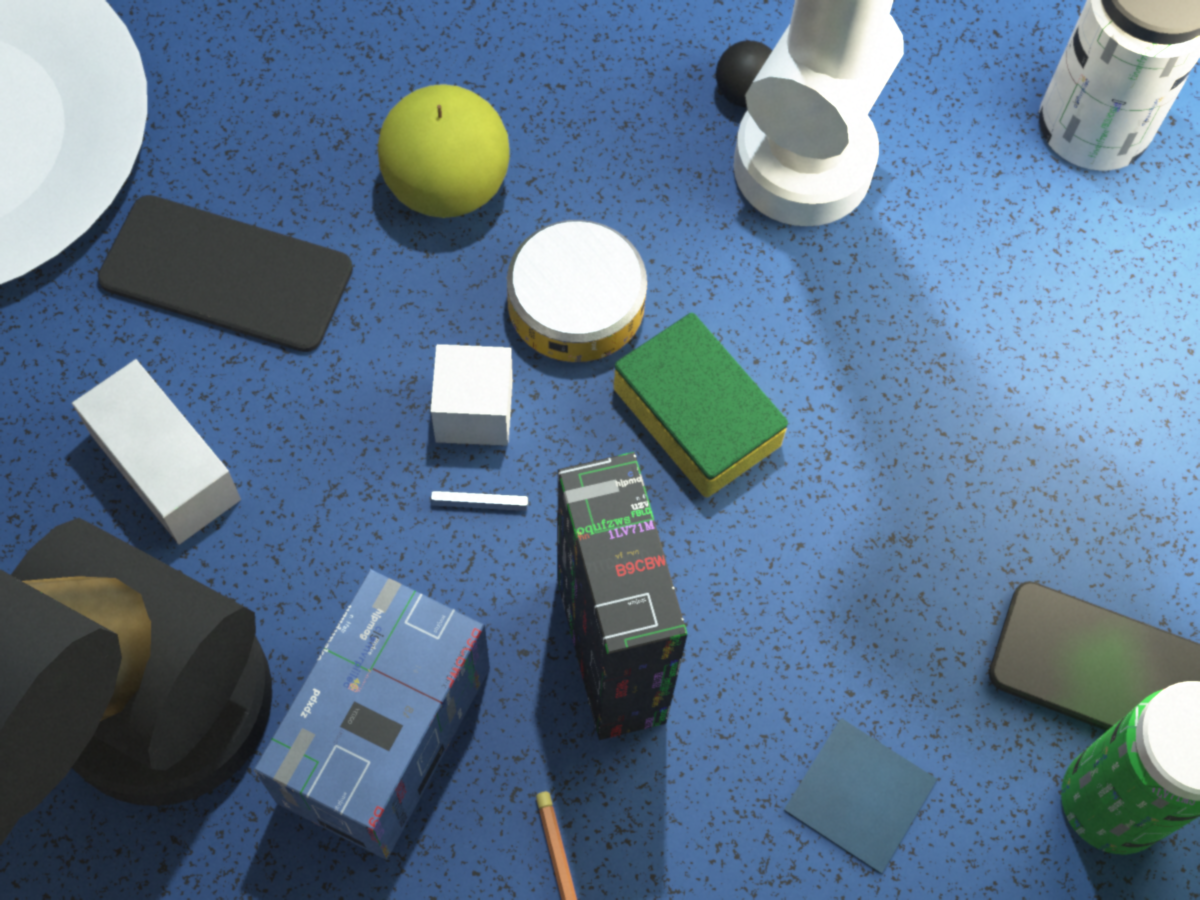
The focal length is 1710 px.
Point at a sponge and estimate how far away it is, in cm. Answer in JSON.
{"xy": [699, 404], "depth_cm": 100.0}
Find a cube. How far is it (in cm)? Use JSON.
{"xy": [472, 395], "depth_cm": 98.8}
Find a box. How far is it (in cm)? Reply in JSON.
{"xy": [376, 714], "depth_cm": 87.2}
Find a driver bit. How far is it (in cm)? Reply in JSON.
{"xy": [479, 500], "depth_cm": 100.0}
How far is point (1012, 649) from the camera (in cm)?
97.1
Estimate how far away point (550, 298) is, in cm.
102.5
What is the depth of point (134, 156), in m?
1.072
